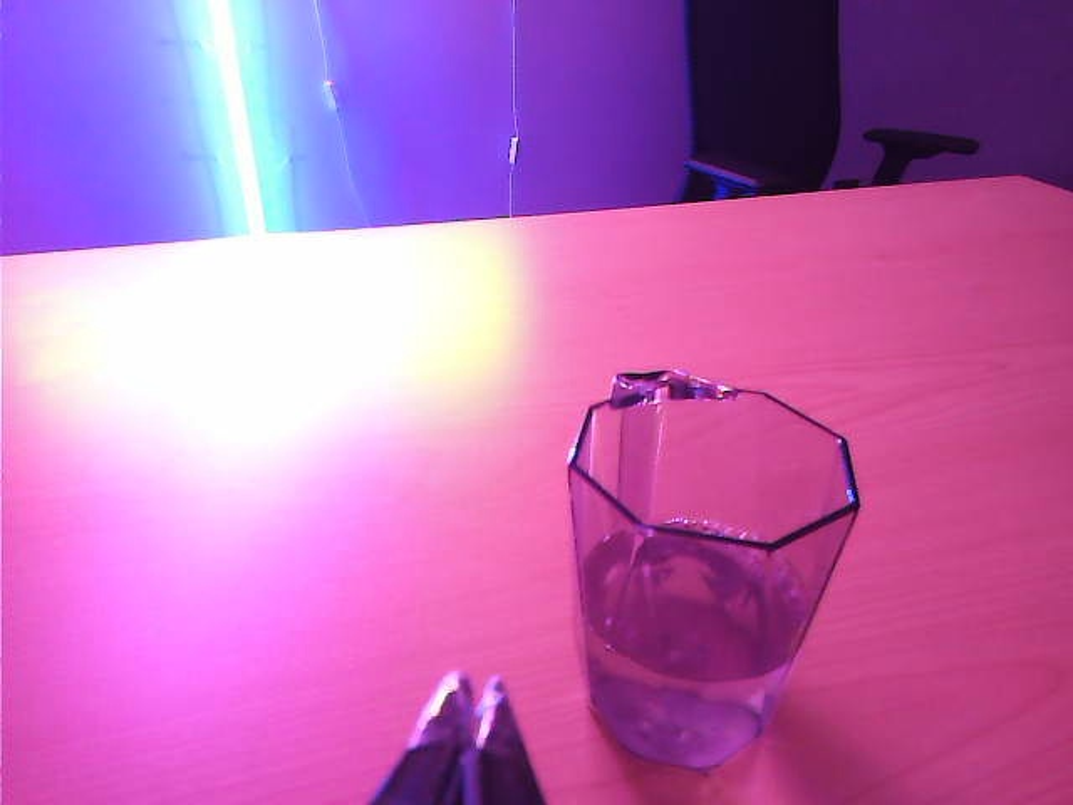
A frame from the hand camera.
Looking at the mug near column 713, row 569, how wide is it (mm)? ~72 millimetres
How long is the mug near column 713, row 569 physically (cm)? ~12.2 centimetres
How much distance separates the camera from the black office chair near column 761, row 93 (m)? ~1.639 metres
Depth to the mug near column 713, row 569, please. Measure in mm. ~188 millimetres
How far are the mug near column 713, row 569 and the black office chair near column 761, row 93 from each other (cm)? ~166.6 centimetres
